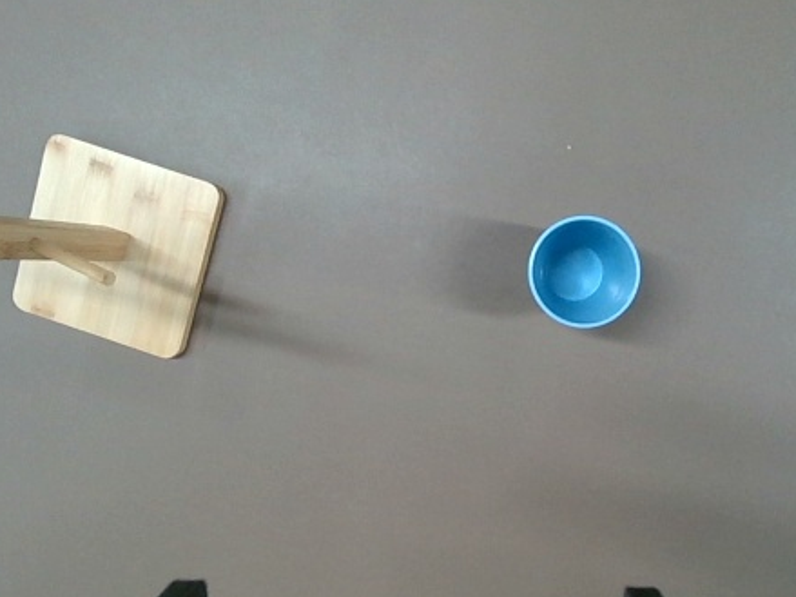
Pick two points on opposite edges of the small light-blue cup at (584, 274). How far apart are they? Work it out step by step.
Physical size: about 8.6 cm
Edge pixels: (584, 216), (584, 327)
Apparent size = 327 - 216 = 111 px
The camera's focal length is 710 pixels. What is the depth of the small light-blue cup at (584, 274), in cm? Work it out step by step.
Distance = focal length * physical size / apparent size = 710 * 8.6 / 111 = 55.0 cm
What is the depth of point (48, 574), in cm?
67.4
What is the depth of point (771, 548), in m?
0.627
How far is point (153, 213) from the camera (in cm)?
61.2
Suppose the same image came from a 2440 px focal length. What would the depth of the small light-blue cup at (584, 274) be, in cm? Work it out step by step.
Distance = focal length * physical size / apparent size = 2440 * 8.6 / 111 = 189.0 cm
